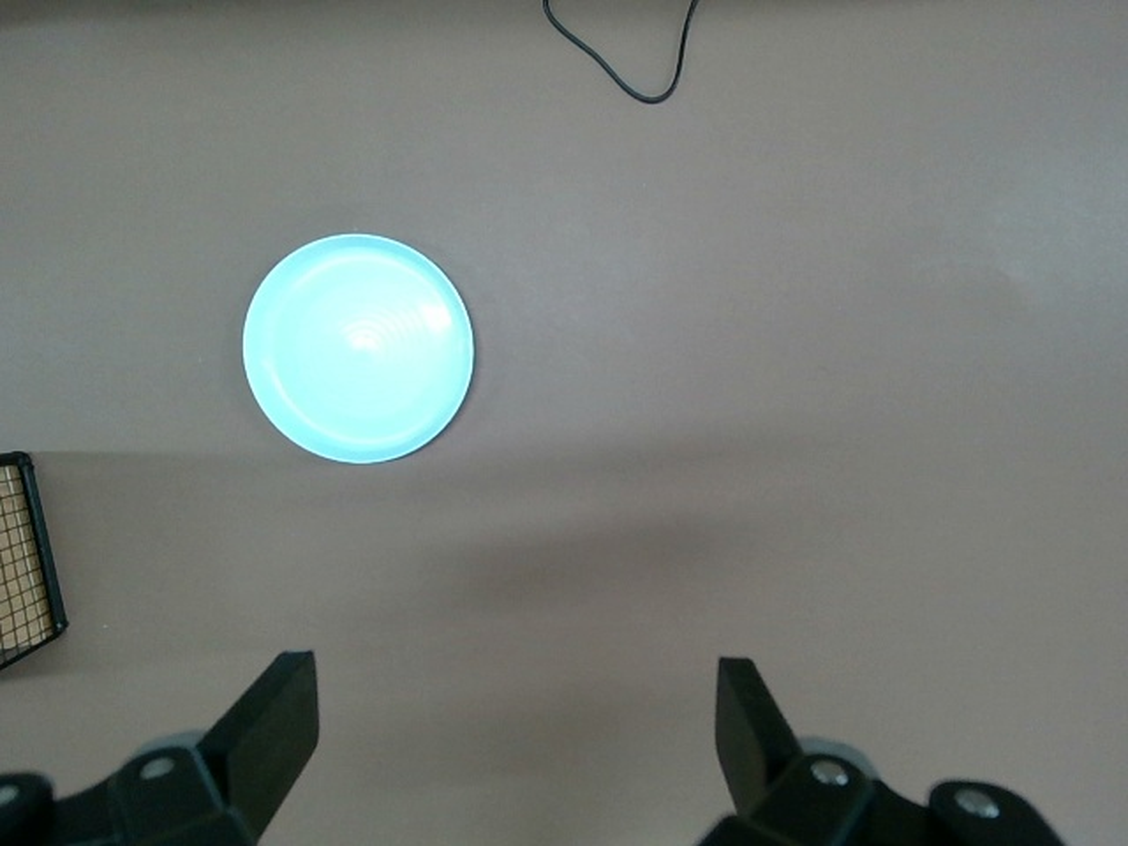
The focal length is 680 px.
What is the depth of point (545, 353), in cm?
58.0
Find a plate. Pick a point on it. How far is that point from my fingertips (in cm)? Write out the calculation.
Where the fingertips would meet: pixel (523, 674), depth ≈ 16.4 cm
Plate: pixel (358, 339), depth ≈ 56.3 cm
Forward = object depth - fingertip depth = 56.3 - 16.4 = 39.9 cm
Right of the fingertips ≈ -16.3 cm
Down from the fingertips ≈ -13.1 cm
Straight-line distance = √(forward² + right² + down²) = √(39.9² + (-16.3)² + (-13.1)²) = 45.0 cm
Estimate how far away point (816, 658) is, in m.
0.62
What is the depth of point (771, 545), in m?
0.61
